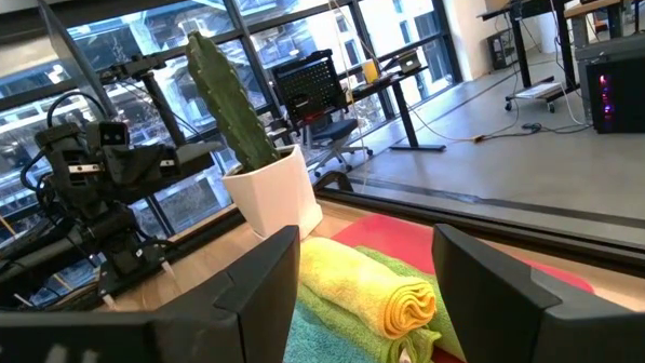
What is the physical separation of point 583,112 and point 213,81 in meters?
3.076

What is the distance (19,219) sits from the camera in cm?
275.6

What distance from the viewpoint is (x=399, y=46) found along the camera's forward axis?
181.59 inches

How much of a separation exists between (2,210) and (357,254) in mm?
3616

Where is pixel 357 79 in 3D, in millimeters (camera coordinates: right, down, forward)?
(300, -879, 3012)

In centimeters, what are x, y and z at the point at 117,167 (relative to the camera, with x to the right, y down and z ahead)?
(-30.5, -2.0, 52.8)

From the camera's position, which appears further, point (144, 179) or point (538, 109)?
point (538, 109)

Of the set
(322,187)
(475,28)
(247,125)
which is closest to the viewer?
(247,125)

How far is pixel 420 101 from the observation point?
4.812 metres

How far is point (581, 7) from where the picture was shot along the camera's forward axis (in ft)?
7.002

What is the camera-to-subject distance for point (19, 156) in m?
2.940

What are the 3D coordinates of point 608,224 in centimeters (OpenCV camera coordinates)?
(127.9, 19.1, 151.2)

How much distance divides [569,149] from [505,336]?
8.881 feet

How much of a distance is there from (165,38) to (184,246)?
3198mm

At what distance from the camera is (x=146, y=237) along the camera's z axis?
0.715m

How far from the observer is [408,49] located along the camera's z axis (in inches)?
184.49

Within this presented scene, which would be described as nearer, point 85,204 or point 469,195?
point 85,204

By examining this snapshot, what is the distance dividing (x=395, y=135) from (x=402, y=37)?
1.564 m

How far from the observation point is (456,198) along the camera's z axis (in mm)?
2228

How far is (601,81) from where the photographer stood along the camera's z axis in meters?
2.157

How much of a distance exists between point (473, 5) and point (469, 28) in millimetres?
297

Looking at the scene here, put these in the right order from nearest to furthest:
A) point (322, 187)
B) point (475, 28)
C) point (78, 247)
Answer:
point (322, 187) → point (78, 247) → point (475, 28)

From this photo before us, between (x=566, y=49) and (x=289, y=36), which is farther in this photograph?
(x=289, y=36)
